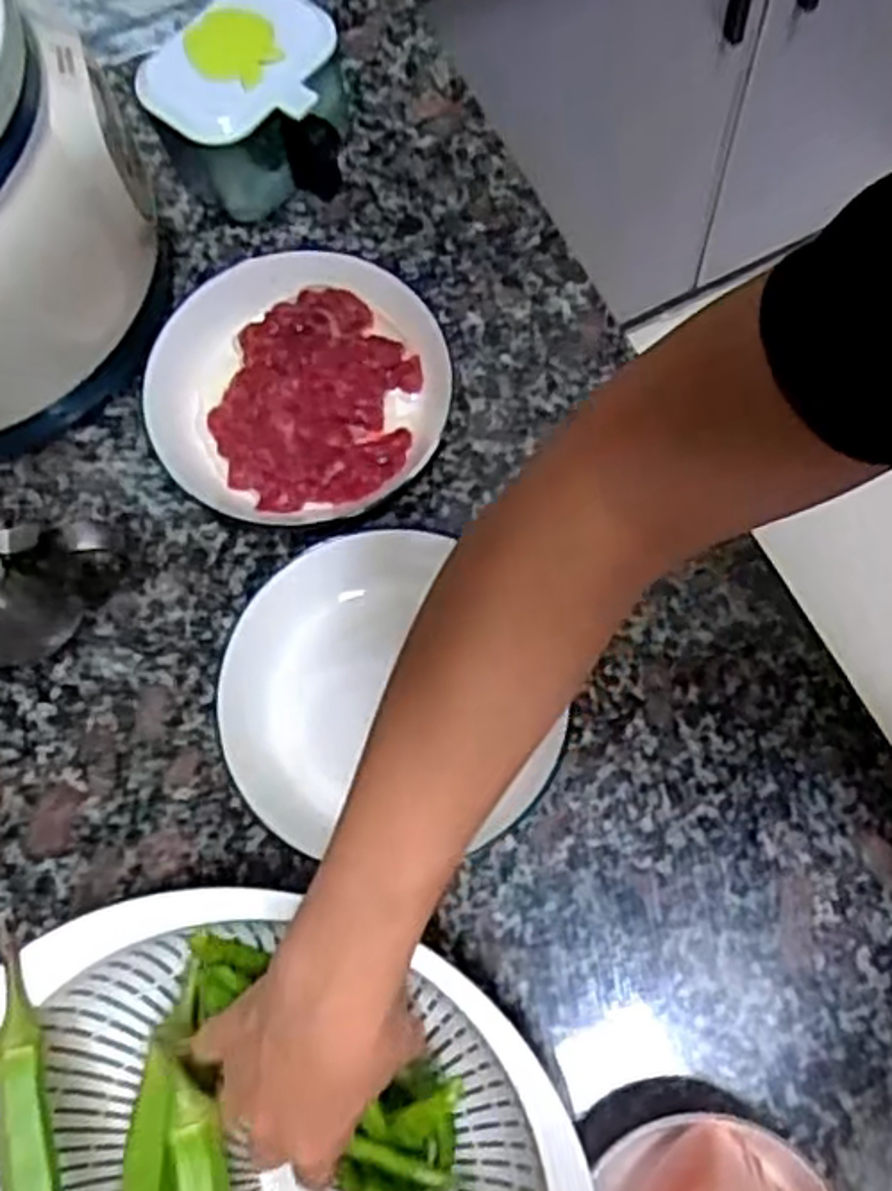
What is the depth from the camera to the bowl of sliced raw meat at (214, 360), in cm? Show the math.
Edges: (141, 389), (453, 389)
Actual span parallel to the image plane ≈ 18.1 cm
Span in pixels = 453 − 141 = 312 px
Focal length ≈ 1050 px
Depth = focal length × actual span / span in pixels = 1050 × 18.1 / 312 = 60.9 cm
